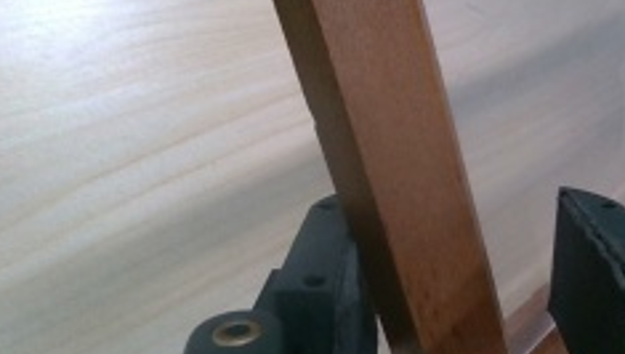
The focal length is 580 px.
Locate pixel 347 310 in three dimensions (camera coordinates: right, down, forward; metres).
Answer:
(0.005, 0.017, 0.075)

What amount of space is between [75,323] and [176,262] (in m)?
0.029

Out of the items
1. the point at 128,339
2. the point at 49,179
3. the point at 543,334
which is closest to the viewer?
the point at 543,334

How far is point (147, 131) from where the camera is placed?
19.7 centimetres

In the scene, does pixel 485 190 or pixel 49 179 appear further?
pixel 49 179

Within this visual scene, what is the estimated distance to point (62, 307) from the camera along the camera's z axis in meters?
0.155

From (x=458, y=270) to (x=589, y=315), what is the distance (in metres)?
0.020

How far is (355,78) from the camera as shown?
0.074 m

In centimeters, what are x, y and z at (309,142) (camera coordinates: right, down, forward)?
(0.0, -1.2, 21.0)

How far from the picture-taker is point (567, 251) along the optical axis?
0.280ft

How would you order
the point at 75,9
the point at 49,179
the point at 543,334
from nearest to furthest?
the point at 543,334 < the point at 49,179 < the point at 75,9

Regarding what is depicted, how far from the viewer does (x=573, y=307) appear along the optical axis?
0.083 metres

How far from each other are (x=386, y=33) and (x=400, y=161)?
17mm

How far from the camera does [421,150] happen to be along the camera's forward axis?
80mm

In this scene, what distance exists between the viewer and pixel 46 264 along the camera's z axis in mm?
161

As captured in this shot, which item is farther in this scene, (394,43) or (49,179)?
(49,179)

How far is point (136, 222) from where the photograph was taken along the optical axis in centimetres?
17.5

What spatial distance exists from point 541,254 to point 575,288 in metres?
0.021

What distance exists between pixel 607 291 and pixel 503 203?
30 mm

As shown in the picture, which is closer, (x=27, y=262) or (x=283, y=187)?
(x=27, y=262)

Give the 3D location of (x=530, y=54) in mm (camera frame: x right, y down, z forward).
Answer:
(42, -24, 107)

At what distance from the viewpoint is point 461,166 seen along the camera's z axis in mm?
84

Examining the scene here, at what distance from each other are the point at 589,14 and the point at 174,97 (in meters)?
0.139
